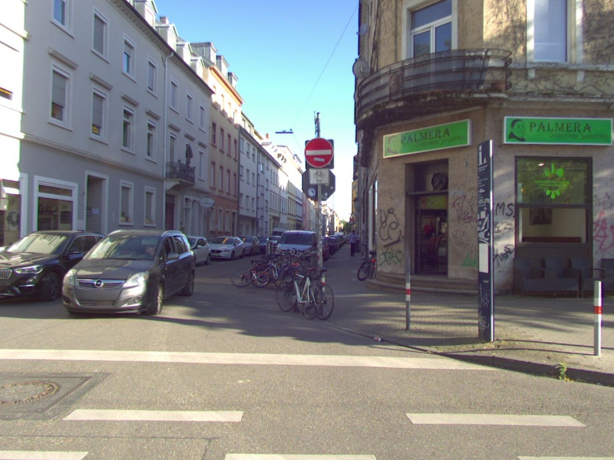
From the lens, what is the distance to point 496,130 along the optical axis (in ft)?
34.6

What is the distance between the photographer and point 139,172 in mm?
23449

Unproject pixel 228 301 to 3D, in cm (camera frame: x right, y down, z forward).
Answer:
(-200, 176, 1161)

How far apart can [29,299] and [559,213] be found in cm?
1325

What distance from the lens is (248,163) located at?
4762 centimetres

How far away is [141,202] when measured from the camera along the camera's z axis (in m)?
23.9

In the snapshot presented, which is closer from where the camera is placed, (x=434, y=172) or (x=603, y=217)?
(x=603, y=217)

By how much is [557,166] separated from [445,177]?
2555 mm

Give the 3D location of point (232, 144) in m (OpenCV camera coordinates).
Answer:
(-6.77, -7.56, 41.40)

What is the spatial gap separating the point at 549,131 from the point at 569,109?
2.48 ft

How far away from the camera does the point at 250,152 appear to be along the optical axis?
49.3m

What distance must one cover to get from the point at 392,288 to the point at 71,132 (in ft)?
45.2

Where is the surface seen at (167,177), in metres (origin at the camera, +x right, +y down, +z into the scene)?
(-8.21, -3.00, 26.86)

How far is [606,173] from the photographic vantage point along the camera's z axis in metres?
10.6

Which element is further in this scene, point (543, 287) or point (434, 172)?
point (434, 172)

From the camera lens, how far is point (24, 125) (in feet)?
49.7

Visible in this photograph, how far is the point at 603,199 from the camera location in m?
10.6

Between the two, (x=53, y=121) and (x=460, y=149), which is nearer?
(x=460, y=149)

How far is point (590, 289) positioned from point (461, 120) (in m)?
4.64

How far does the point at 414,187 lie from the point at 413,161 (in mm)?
708

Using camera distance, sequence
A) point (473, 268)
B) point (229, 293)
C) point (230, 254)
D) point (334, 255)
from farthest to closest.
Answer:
point (334, 255) → point (230, 254) → point (229, 293) → point (473, 268)

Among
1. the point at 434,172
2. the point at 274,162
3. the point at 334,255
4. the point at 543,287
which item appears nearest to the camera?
the point at 543,287

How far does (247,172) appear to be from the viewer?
47657 millimetres
